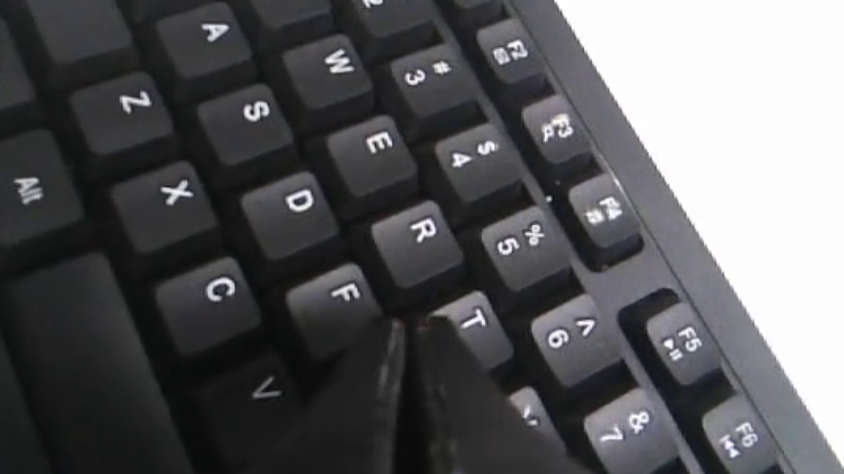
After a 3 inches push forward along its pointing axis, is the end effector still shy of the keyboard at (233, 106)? No.
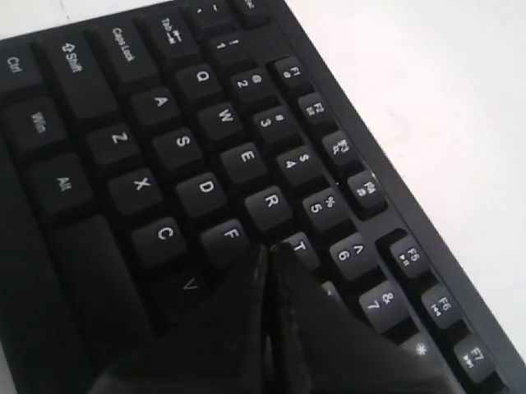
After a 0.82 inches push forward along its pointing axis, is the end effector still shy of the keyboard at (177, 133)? Yes.
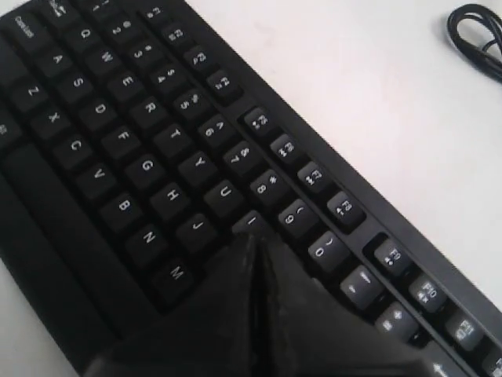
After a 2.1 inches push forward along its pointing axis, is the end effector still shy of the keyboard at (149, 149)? Yes.
